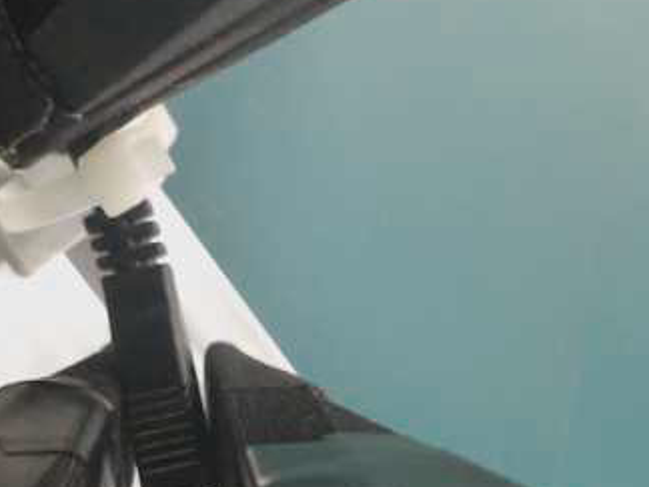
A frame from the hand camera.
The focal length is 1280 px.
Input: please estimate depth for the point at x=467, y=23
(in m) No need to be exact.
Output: 0.25 metres
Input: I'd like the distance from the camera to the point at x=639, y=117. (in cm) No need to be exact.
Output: 27 centimetres
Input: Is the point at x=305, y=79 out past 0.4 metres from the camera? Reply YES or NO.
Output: NO
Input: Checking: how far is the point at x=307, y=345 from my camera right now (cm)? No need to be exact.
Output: 22 centimetres
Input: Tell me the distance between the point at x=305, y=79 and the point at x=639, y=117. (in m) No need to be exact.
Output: 0.08 metres
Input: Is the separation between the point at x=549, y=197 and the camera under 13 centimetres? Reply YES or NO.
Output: NO
